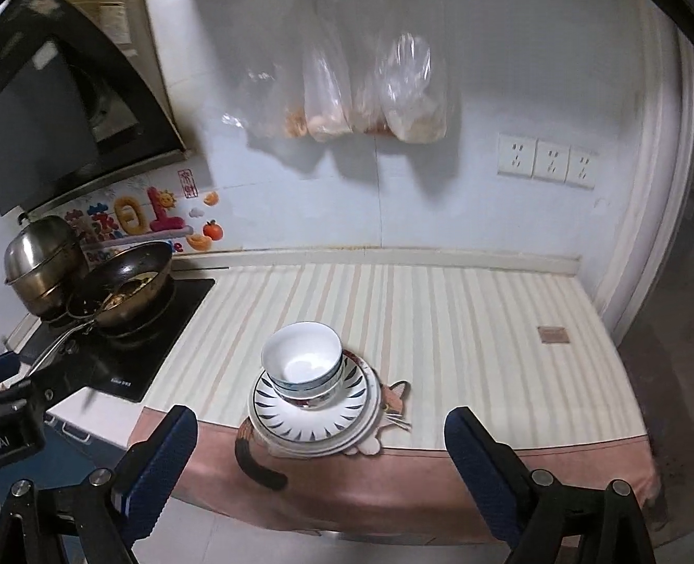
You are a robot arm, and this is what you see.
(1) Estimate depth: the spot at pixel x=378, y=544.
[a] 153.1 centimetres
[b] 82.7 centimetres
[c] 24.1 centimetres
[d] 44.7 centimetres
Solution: b
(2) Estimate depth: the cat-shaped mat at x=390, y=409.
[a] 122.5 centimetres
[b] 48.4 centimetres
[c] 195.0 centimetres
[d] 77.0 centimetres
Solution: b
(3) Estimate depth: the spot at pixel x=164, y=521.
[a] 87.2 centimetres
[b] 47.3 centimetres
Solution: a
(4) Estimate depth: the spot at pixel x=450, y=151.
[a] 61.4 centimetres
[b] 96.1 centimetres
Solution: a
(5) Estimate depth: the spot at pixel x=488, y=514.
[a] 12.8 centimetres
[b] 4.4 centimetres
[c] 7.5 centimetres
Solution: c
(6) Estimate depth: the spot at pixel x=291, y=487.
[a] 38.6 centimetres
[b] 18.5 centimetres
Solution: a
